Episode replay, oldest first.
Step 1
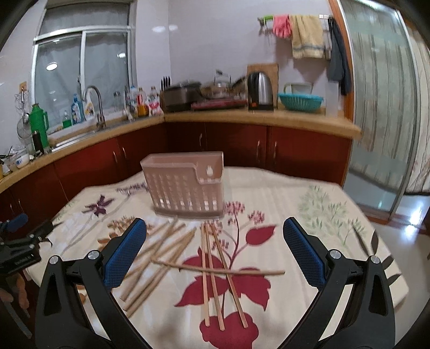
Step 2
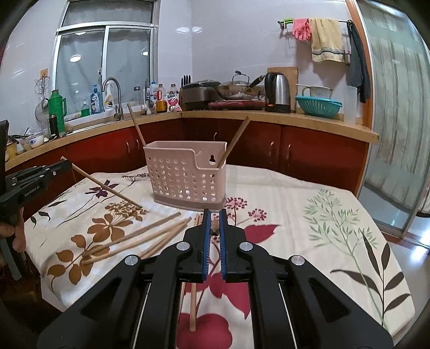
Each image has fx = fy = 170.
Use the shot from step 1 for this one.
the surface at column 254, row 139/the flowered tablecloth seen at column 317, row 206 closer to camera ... flowered tablecloth seen at column 317, row 206
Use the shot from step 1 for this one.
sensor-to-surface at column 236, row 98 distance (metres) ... 1.039
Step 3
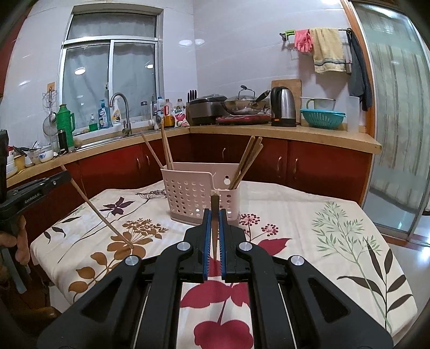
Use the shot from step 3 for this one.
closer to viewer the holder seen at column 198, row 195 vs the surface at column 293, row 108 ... holder seen at column 198, row 195
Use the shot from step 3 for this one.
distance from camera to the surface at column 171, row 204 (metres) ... 0.419
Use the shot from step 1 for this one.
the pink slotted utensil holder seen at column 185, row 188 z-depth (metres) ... 0.356
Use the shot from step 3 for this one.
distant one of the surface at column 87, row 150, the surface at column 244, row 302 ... surface at column 87, row 150
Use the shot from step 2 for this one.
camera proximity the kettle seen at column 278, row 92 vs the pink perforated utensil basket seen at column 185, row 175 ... pink perforated utensil basket
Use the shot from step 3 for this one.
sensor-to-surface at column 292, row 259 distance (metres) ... 0.063
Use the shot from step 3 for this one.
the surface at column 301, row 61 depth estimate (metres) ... 0.899
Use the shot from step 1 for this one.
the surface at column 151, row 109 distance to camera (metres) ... 1.223
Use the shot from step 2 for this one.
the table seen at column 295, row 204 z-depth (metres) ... 0.373
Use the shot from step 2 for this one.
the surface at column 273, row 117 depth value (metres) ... 0.644
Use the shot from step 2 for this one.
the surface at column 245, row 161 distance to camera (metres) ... 0.828
